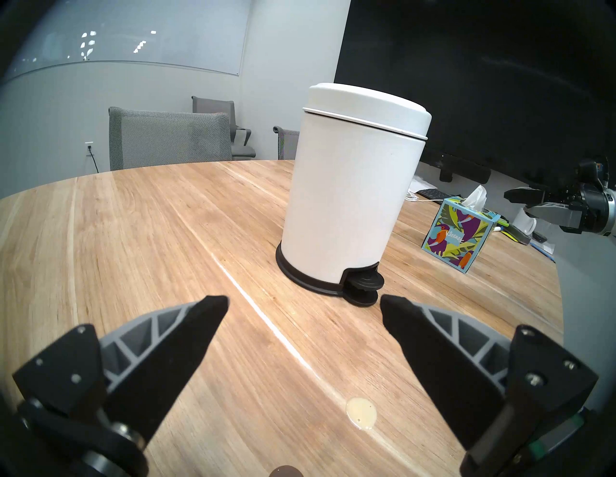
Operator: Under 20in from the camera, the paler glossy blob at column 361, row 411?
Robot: yes
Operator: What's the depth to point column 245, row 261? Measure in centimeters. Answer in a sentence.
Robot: Looking through the camera, point column 245, row 261 is about 37.4cm away.
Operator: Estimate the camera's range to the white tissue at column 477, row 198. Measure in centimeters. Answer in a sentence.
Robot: Looking through the camera, the white tissue at column 477, row 198 is about 45.4cm away.
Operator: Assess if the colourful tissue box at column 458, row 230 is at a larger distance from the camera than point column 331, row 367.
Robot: yes
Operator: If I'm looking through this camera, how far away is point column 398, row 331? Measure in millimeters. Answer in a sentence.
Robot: Point column 398, row 331 has a depth from the camera of 94mm.
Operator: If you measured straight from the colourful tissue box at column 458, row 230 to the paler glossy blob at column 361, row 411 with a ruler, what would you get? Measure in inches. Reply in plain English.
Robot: Straight-line distance, the colourful tissue box at column 458, row 230 to the paler glossy blob at column 361, row 411: 16.7in.
